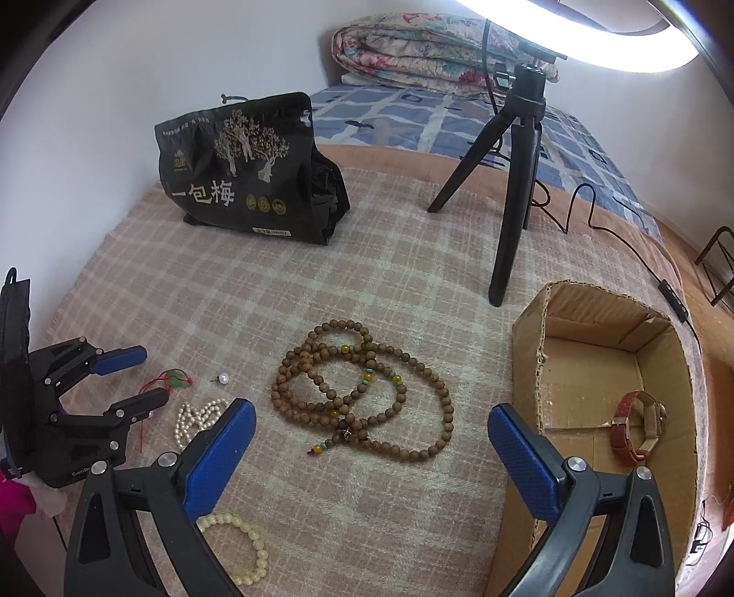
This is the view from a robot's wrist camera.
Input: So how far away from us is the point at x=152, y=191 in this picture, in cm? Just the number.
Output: 37.7
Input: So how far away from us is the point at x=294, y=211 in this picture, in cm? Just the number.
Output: 23.7
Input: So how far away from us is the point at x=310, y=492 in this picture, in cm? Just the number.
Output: 15.5
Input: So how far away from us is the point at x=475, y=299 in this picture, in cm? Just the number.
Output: 23.4
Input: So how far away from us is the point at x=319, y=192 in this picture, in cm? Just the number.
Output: 22.9
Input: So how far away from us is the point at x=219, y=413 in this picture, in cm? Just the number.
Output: 18.2
